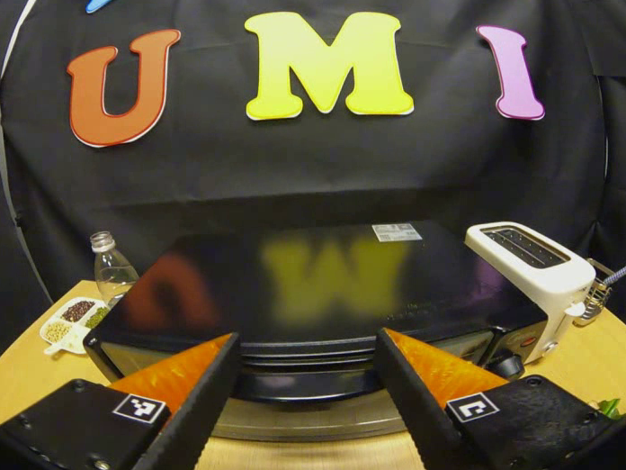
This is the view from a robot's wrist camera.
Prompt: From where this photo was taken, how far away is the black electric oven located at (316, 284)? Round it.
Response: 0.21 m

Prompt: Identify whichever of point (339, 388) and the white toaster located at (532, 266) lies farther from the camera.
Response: the white toaster located at (532, 266)

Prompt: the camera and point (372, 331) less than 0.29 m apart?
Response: yes

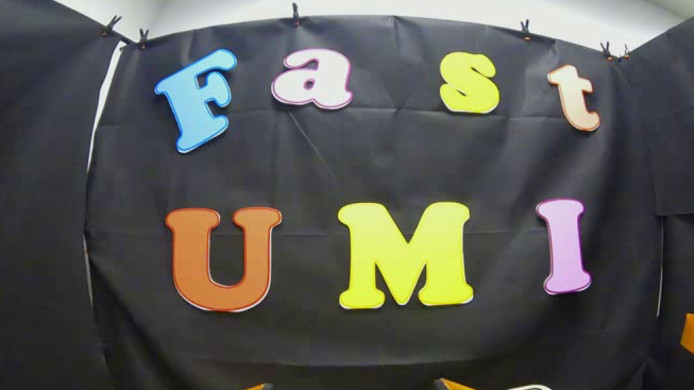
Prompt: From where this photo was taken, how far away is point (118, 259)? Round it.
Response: 0.73 m

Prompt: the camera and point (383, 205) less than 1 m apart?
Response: yes

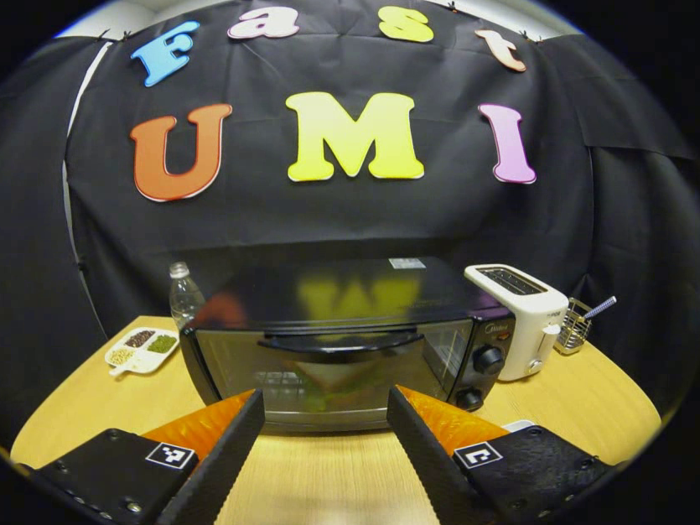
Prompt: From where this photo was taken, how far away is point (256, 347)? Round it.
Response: 0.22 m

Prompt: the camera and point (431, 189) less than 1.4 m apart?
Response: yes

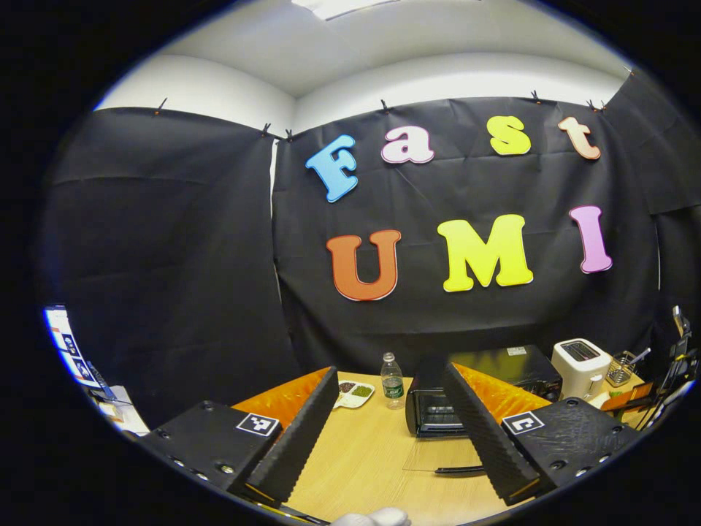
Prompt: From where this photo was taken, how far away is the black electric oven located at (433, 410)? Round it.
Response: 0.44 m

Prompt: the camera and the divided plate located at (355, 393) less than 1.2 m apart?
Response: yes

